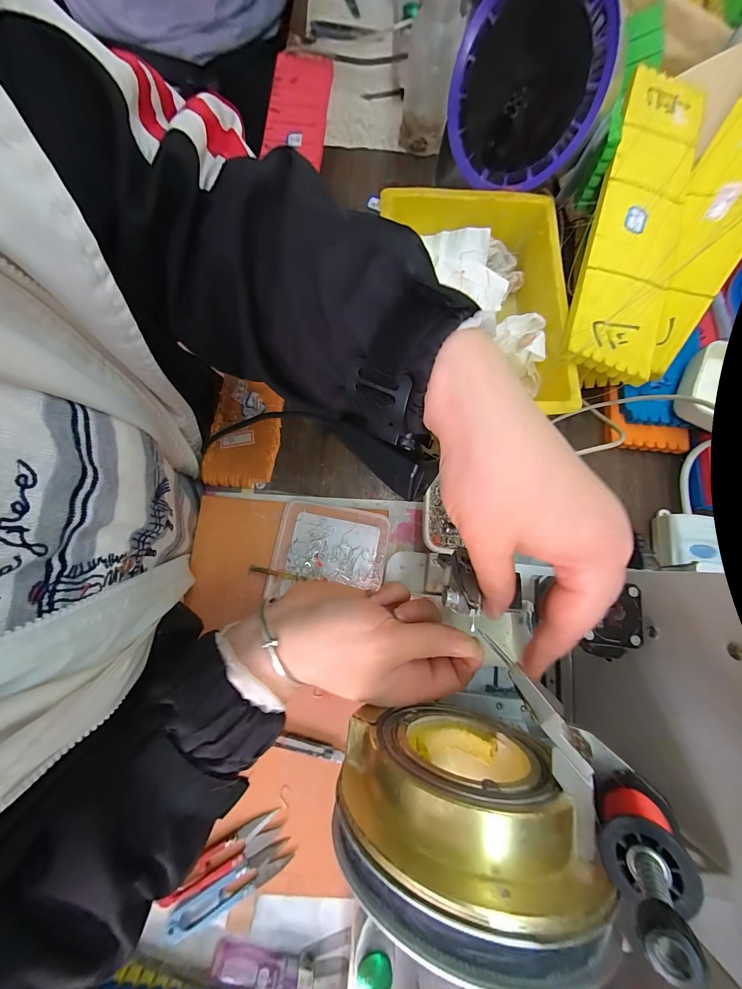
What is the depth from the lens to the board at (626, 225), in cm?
32.2
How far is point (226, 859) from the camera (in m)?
0.263
